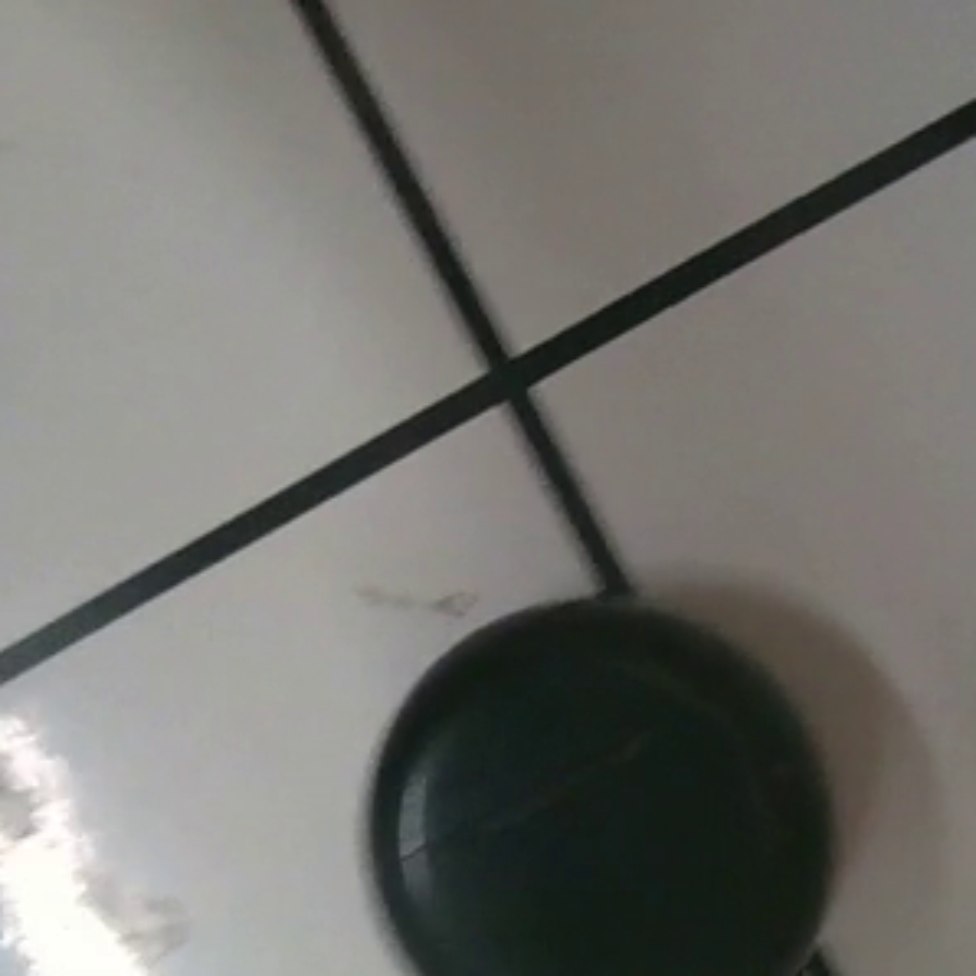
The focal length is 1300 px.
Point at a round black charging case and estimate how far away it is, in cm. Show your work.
Location: (600, 833)
Opposite edges: (368, 835), (830, 835)
Size in pixels = 830 - 368 = 462 px
Physical size ~ 4.7 cm
Depth = focal length * physical size / size in pixels = 1300 * 4.7 / 462 = 13.2 cm
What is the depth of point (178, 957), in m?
0.155
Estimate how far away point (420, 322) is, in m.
0.153
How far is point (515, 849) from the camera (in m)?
0.129
